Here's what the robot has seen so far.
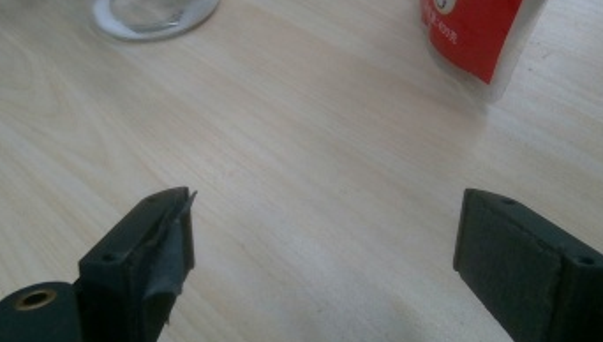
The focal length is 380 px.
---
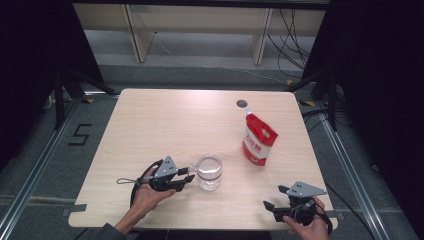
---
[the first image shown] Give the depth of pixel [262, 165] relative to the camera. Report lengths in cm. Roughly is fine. 17 centimeters or so.
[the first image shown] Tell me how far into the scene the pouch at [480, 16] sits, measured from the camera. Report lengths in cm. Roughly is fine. Around 16 centimeters.
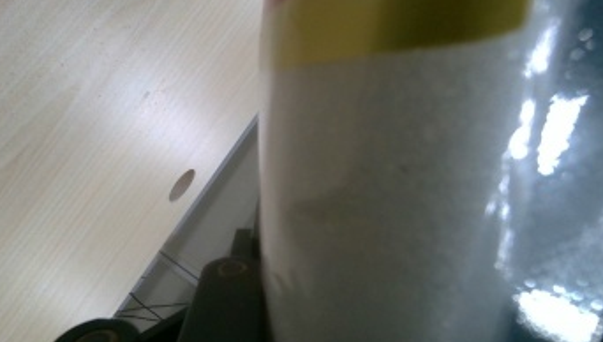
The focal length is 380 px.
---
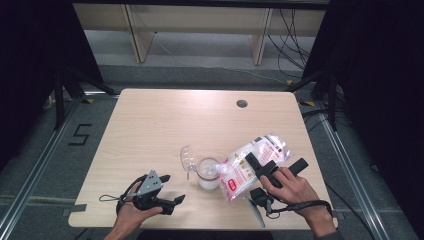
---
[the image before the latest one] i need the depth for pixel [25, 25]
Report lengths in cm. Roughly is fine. I'd estimate 18 centimeters.
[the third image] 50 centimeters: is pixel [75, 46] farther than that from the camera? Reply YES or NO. NO
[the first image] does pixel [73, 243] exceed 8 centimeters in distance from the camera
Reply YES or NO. YES
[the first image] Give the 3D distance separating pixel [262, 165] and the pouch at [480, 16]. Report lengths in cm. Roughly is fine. Just about 11 centimeters.
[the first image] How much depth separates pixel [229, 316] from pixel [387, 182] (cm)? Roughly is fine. Roughly 3 centimeters.
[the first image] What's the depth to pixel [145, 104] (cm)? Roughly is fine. 19 centimeters from the camera.
